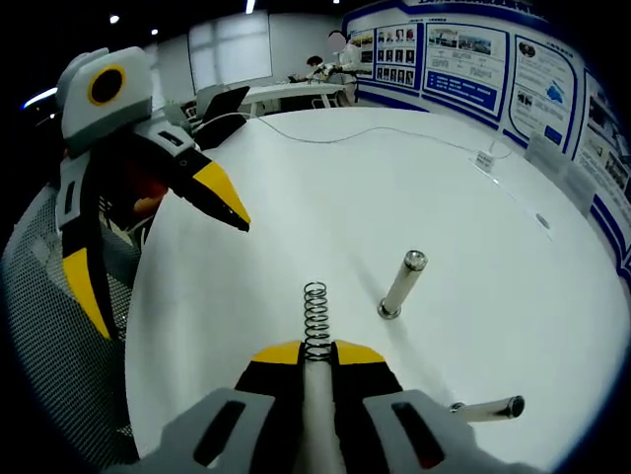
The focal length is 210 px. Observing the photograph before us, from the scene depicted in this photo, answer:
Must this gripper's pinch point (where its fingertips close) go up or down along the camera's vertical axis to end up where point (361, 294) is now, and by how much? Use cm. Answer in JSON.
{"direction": "up", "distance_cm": 2.5}

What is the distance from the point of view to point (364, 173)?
0.269 metres

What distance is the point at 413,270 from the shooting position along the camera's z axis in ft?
0.301

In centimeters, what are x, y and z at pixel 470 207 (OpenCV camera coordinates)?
(20.0, -4.8, 22.0)

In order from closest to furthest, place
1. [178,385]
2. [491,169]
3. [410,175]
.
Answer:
[178,385] < [410,175] < [491,169]

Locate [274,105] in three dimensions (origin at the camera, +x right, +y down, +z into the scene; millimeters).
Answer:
(-831, -2576, 3187)

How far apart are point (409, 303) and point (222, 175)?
154 millimetres

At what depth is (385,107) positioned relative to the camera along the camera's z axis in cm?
281.7

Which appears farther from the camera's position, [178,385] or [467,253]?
[467,253]

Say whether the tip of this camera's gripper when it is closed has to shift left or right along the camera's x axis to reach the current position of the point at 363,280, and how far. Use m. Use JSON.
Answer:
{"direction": "right", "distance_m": 0.029}

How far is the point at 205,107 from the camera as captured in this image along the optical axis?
1949mm

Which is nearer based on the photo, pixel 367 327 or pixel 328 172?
pixel 367 327

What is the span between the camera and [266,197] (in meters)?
0.232

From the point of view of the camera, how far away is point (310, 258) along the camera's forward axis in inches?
6.71

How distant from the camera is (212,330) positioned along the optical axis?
0.414 feet

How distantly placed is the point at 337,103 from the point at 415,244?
249.0 cm

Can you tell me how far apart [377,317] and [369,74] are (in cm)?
412.6

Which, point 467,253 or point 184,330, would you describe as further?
point 467,253

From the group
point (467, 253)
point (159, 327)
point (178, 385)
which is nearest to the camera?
point (178, 385)

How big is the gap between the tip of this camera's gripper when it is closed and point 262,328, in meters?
0.043

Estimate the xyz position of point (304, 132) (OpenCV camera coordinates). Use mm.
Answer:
(-33, -240, 405)

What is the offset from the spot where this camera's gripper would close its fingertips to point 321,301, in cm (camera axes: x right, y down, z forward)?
(-0.2, -2.1, 1.8)

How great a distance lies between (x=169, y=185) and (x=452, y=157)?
1.503 ft

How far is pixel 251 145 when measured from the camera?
368 millimetres

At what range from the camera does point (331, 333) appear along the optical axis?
0.127 meters

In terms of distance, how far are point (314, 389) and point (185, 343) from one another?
97 mm

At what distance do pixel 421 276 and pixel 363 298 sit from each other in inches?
2.12
